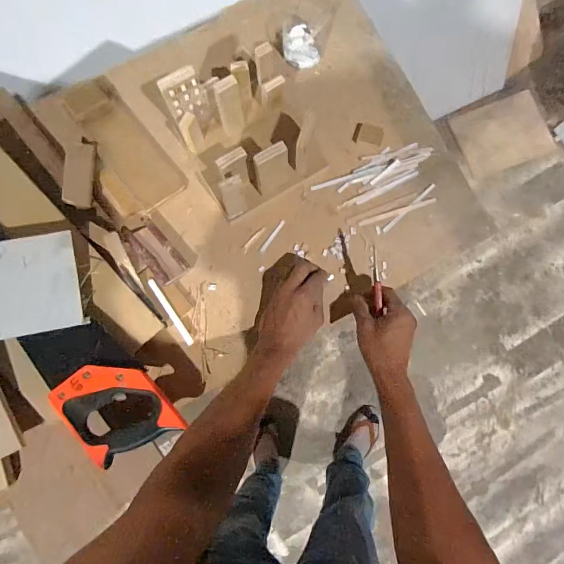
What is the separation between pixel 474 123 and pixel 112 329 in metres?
1.387

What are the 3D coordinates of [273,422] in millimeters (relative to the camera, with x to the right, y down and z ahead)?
(-25, 445, 1200)

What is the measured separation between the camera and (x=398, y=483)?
15.68 inches

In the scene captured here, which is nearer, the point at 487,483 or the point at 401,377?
the point at 401,377

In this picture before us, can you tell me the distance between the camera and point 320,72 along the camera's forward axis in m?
0.603

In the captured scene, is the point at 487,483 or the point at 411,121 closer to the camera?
the point at 411,121

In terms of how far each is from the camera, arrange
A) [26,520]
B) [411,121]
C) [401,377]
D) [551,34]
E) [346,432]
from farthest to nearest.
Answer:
[551,34] → [346,432] → [411,121] → [26,520] → [401,377]

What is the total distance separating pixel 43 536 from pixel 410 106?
30.66 inches

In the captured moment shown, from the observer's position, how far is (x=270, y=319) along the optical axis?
0.517 meters

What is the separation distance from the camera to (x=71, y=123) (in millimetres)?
551

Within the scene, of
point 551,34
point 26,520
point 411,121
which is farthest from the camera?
point 551,34

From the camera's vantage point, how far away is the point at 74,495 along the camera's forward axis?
0.494 meters

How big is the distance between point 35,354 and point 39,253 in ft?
0.429

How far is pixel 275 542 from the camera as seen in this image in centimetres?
114.6

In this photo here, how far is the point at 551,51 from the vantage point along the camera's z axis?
4.390 ft

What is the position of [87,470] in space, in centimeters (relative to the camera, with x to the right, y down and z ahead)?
(-25.6, 24.8, 50.2)

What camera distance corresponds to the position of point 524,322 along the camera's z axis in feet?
4.098

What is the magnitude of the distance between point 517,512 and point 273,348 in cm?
121.4

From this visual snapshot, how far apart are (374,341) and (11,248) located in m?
0.478

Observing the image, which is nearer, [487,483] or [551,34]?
[487,483]

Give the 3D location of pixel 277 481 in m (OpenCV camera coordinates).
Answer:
(-0.014, 0.579, 1.103)

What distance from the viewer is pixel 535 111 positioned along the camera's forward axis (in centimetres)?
132.4

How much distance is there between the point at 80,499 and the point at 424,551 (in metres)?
0.419
